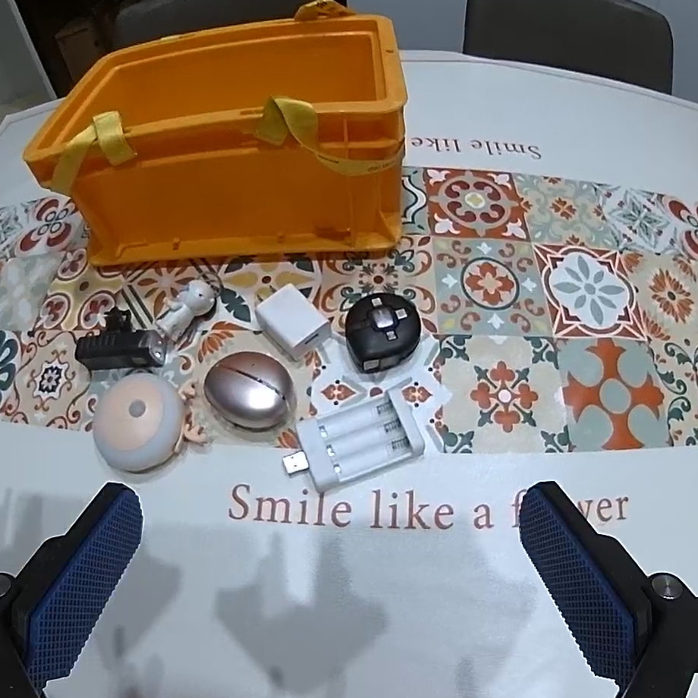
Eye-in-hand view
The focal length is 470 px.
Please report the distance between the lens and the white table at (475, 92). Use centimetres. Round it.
The white table at (475, 92) sits about 52 cm away.
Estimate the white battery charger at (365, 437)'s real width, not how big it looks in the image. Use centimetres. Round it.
Around 5 cm, I'd say.
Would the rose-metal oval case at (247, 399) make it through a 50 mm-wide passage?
Nope
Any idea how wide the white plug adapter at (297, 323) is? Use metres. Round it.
It measures about 0.05 m.
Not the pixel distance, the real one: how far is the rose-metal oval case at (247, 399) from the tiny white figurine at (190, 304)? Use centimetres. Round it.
approx 10 cm
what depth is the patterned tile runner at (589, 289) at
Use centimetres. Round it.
Depth: 36 cm.
